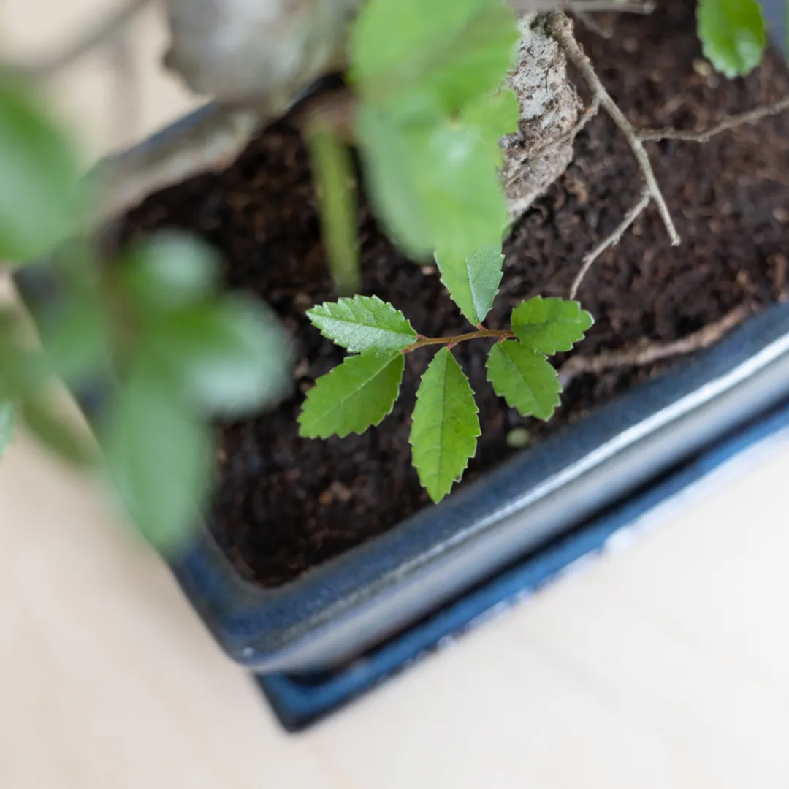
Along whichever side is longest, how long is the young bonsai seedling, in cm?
close to 5.1cm
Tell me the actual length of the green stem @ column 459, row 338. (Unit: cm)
It comes to about 1.9cm.
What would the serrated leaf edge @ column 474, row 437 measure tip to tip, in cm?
That's around 2.5cm.
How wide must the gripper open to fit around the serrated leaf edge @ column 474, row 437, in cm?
It's about 1.2cm across.
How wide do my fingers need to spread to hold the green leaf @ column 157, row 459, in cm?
It measures about 1.1cm.
